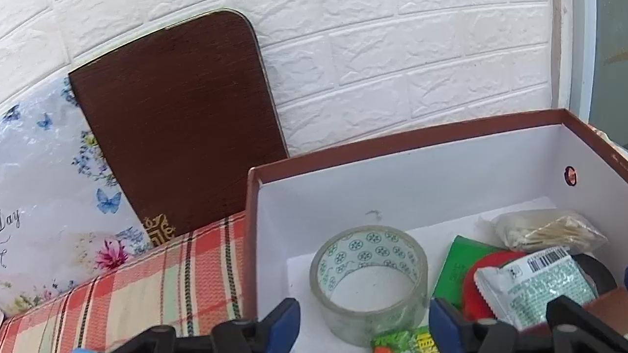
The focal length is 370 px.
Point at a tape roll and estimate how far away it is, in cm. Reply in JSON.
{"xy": [366, 246], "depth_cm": 31.6}
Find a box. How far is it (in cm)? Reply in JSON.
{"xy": [431, 182], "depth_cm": 33.0}
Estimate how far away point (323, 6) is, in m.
0.39
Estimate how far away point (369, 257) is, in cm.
32.6
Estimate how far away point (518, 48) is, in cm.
52.2
